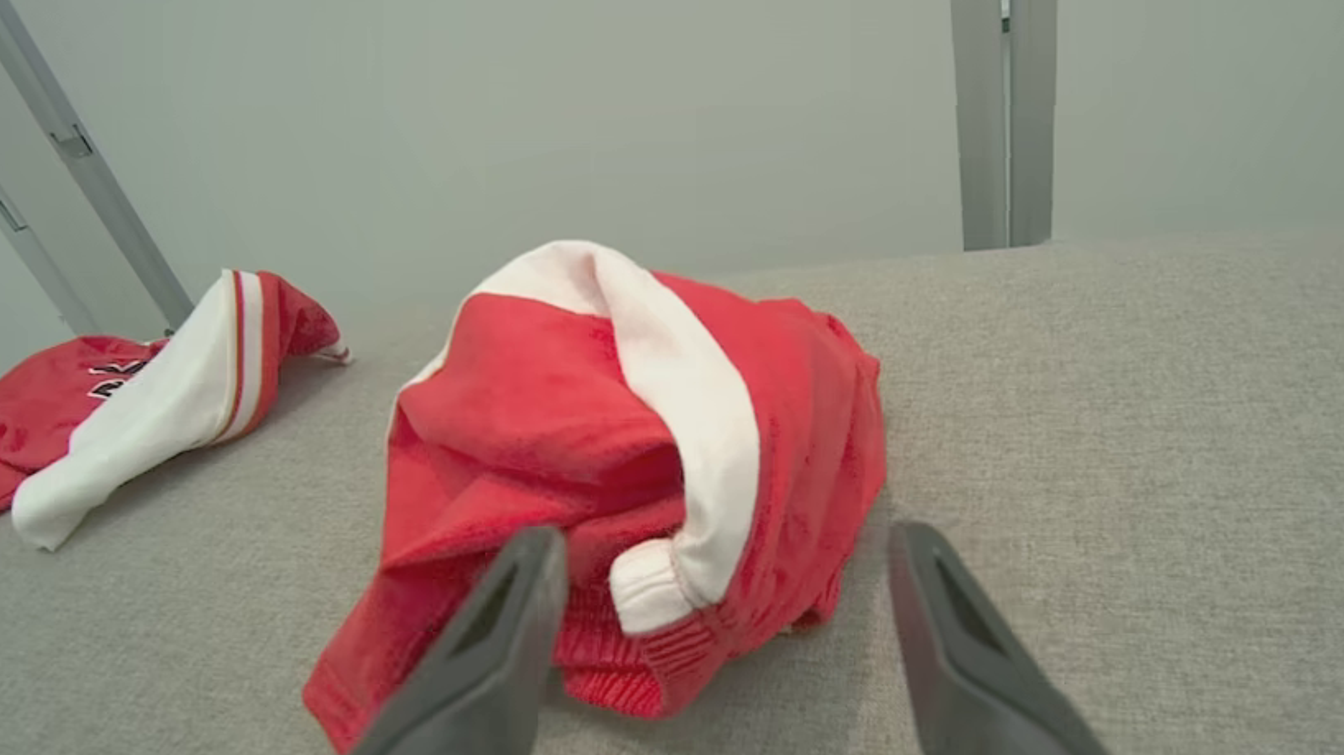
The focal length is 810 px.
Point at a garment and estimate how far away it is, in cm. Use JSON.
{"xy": [194, 402], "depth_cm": 36.6}
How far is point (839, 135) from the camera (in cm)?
60.8
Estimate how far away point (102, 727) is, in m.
0.26
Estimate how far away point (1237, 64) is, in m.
0.50
